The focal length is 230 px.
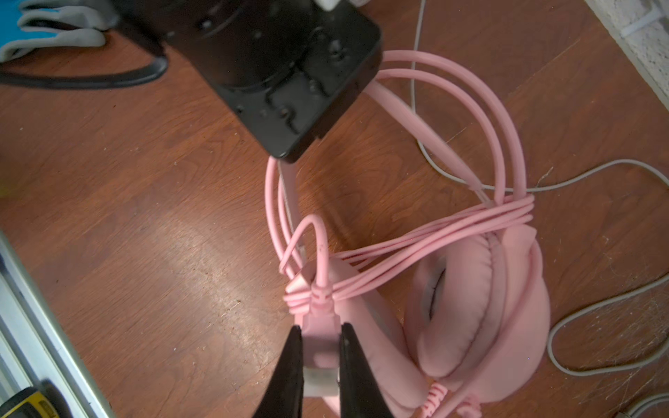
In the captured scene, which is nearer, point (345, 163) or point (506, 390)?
point (506, 390)

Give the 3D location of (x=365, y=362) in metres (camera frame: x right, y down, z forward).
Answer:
(0.014, 0.046, 0.073)

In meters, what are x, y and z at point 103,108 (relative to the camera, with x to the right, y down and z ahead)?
(-0.250, -0.103, 0.271)

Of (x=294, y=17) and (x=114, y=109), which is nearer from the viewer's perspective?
(x=294, y=17)

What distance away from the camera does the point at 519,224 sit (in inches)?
5.39

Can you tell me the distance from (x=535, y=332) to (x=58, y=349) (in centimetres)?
42.4

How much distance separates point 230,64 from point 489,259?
0.16 metres

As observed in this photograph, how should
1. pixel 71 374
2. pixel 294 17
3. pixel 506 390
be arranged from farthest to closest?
1. pixel 71 374
2. pixel 506 390
3. pixel 294 17

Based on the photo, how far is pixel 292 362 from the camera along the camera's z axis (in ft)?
0.23

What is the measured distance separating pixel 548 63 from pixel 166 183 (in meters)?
0.47

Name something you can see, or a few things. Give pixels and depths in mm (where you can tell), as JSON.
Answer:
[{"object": "long white cable", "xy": [588, 173]}, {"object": "earcups", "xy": [481, 304], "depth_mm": 125}]

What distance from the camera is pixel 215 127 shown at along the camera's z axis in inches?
10.69

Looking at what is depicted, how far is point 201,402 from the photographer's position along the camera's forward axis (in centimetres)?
25.3

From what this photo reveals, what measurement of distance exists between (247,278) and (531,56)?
1.364 ft

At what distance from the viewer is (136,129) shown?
27.0 centimetres

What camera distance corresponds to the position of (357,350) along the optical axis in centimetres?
7.7

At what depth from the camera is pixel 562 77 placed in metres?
0.28

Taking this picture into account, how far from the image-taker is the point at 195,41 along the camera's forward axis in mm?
76
